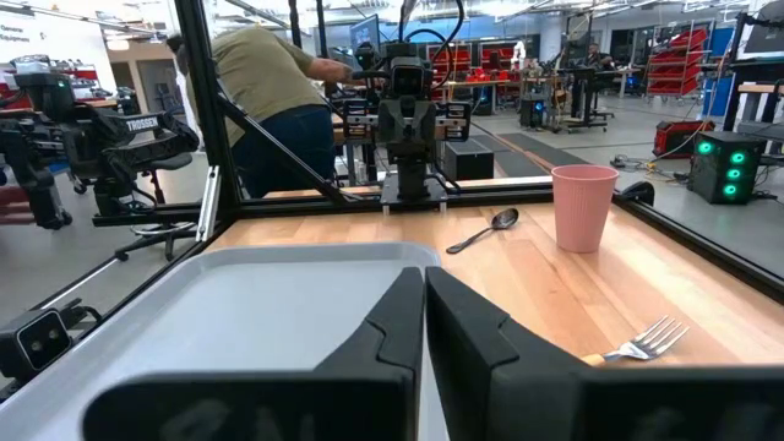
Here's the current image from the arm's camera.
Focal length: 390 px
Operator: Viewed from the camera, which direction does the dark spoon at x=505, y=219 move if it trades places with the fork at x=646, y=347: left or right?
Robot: Right
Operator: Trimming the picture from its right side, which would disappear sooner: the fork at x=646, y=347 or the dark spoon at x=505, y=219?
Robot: The fork
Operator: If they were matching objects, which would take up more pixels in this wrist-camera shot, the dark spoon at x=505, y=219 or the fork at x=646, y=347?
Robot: The fork
